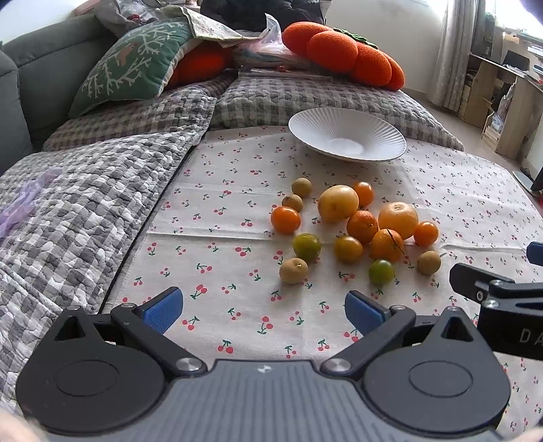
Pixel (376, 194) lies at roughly 34.5 cm from the camera.
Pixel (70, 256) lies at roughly 21.5 cm from the camera.
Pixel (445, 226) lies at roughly 29.6 cm from the camera.
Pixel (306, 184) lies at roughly 33.2 cm from the camera.
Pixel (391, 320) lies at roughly 8.0 cm from the camera.
